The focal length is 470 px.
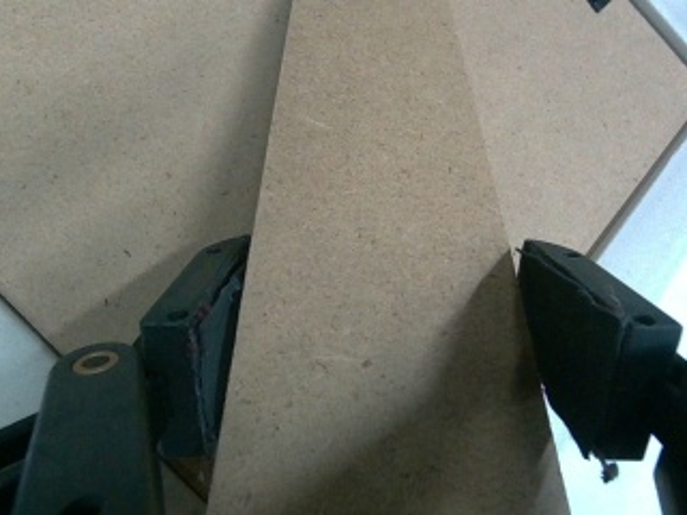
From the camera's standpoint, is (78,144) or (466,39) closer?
(78,144)

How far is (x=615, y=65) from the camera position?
0.16 metres

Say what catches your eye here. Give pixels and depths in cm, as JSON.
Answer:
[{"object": "backing board", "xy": [71, 140], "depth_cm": 11.8}]

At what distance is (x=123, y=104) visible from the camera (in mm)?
123

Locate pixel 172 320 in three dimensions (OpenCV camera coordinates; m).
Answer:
(-0.026, 0.010, 0.071)

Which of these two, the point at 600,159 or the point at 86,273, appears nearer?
the point at 86,273

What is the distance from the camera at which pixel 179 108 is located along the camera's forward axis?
0.13 m

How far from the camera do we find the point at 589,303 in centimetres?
7.5

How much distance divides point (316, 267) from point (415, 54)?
0.07m

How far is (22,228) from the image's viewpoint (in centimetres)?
11.1

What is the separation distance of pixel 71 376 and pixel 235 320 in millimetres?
28

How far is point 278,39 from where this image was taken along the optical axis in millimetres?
130

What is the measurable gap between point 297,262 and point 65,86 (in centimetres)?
8.4

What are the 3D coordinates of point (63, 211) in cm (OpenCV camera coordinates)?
(-6.9, -1.1, 11.4)

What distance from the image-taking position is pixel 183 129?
0.13 meters

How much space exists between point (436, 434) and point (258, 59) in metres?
0.11

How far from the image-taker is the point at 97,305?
0.11 metres

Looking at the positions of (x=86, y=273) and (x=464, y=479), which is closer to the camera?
(x=464, y=479)
